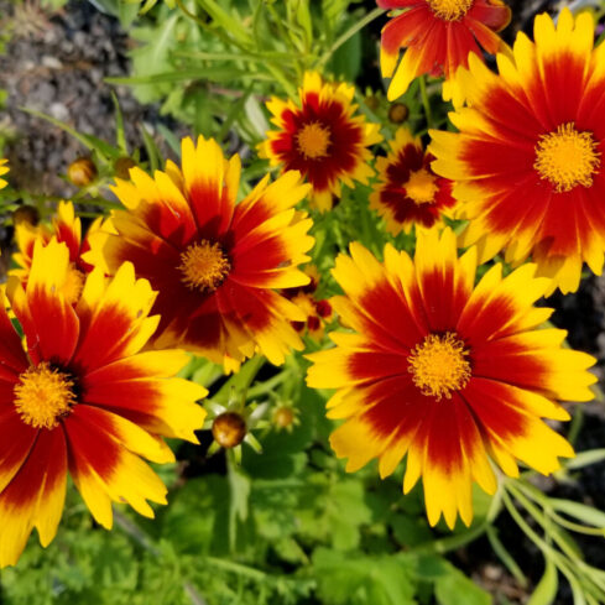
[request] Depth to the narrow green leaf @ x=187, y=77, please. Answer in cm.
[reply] 17.2
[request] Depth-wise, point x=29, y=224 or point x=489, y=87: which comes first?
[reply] point x=489, y=87
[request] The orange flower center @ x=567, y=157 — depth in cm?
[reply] 14.2
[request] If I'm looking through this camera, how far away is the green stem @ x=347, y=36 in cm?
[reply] 15.3
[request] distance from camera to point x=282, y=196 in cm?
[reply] 13.9
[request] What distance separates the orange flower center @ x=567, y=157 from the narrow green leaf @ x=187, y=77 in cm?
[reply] 7.3
